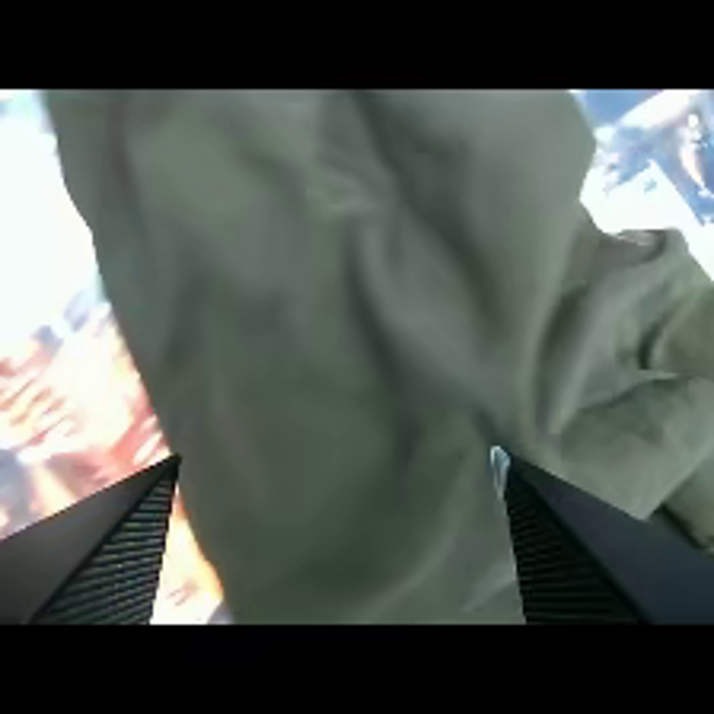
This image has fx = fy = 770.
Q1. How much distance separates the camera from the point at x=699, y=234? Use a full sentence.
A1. In camera coordinates, the point at x=699, y=234 has a depth of 30.5 centimeters.

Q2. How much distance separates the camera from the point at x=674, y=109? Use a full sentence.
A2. In camera coordinates, the point at x=674, y=109 has a depth of 30.1 centimeters.

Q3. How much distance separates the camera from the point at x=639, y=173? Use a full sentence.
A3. In camera coordinates, the point at x=639, y=173 has a depth of 30.0 centimeters.

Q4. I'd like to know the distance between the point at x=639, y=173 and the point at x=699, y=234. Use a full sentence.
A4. The Euclidean distance from the point at x=639, y=173 to the point at x=699, y=234 measures 3.5 centimeters.

